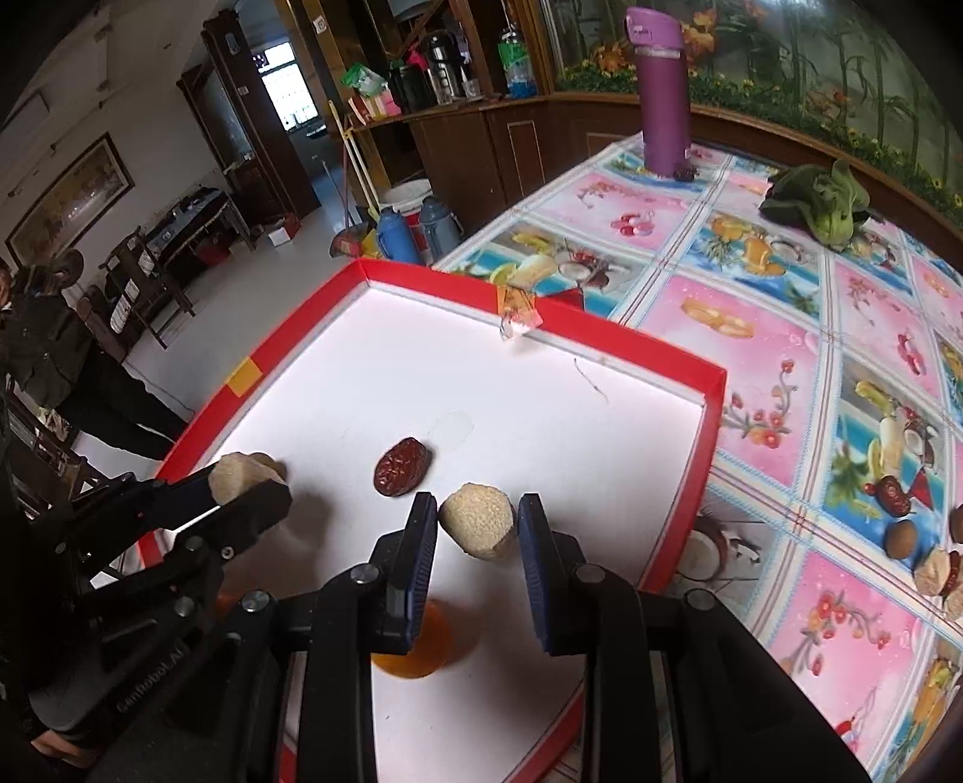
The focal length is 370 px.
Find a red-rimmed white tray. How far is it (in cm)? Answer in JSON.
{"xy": [603, 355], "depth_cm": 18.5}
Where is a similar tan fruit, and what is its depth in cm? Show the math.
Location: (479, 521)
Edges: (454, 492), (509, 547)
Span in pixels = √((509 - 454)² + (547 - 492)²) = 78 px
Real span ≈ 2.5 cm
Distance from the camera = focal length · real span / span in pixels = 370 · 2.5 / 78 = 11.9 cm
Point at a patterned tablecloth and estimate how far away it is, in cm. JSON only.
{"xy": [753, 337], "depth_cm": 18.2}
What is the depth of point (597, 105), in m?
0.86
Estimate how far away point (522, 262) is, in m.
0.26
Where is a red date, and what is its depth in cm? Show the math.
Location: (402, 465)
Edges: (384, 496), (419, 441)
Span in pixels = √((419 - 384)² + (496 - 441)²) = 65 px
Real span ≈ 2.9 cm
Distance from the camera = focal length · real span / span in pixels = 370 · 2.9 / 65 = 16.5 cm
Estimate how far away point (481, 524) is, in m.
0.11
